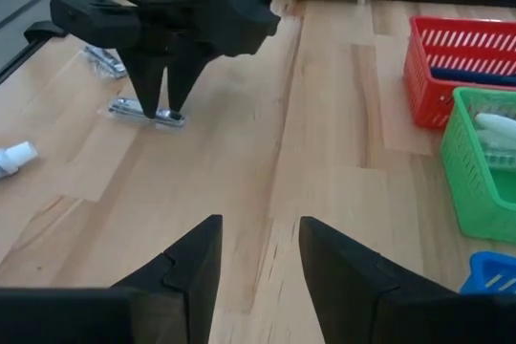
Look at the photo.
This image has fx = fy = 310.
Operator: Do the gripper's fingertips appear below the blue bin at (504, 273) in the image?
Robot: no
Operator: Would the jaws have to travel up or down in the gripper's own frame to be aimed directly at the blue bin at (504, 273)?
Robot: down
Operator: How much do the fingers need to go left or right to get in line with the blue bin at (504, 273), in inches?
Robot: right: 5.0
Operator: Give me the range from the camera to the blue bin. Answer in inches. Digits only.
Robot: 6.3
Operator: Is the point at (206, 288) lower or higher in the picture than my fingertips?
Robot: lower
